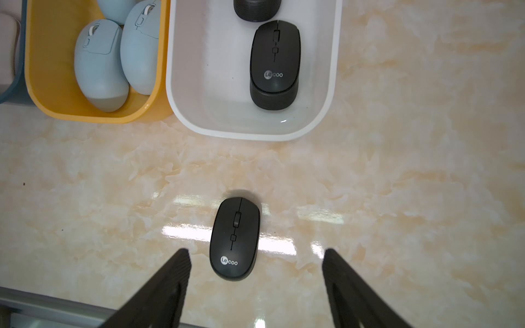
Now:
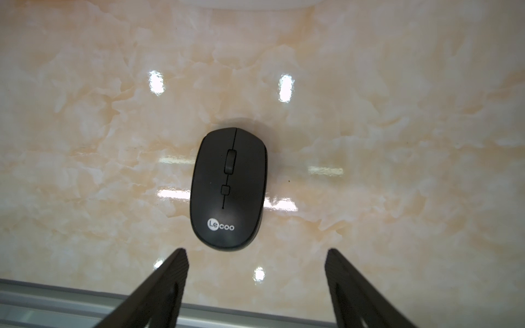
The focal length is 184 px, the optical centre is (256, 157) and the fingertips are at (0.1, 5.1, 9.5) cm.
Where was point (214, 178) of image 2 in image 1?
[227, 229]
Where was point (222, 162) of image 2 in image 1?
[232, 219]
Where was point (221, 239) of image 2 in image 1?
[228, 271]
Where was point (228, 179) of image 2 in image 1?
[235, 230]
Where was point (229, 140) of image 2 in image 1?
[237, 205]
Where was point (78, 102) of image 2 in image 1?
[144, 175]
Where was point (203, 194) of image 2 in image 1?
[219, 239]
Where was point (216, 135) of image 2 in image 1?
[229, 201]
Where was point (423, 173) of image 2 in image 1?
[361, 231]
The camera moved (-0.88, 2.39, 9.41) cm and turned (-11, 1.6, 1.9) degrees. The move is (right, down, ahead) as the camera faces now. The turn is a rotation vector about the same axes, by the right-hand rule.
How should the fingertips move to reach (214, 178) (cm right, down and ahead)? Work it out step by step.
Same point in image 1: (227, 229)
Lens distortion: small, but non-square pixels can throw off triangulation
Depth ~ 13.7 cm
Right of the camera = (x - centre x) * depth / focal length = (214 - 256) * 13.7 / 184 = -3.1 cm
Down from the camera = (y - centre y) * depth / focal length = (178 - 157) * 13.7 / 184 = 1.6 cm
From the fingertips = (right, down, depth) - fingertips = (-3.1, 1.6, 13.7) - (0.1, 5.1, 9.5) = (-3.2, -3.5, 4.2) cm
Would closing now pinch that exact spot? no
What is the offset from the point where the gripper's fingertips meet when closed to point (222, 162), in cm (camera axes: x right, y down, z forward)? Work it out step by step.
Same point in image 1: (232, 219)
Lens distortion: small, but non-square pixels can throw off triangulation
Depth ~ 13.7 cm
Right of the camera = (x - centre x) * depth / focal length = (222 - 256) * 13.7 / 184 = -2.5 cm
Down from the camera = (y - centre y) * depth / focal length = (162 - 157) * 13.7 / 184 = 0.4 cm
From the fingertips = (right, down, depth) - fingertips = (-2.5, 0.4, 13.7) - (0.1, 5.1, 9.5) = (-2.6, -4.7, 4.2) cm
Would closing now pinch that exact spot? no
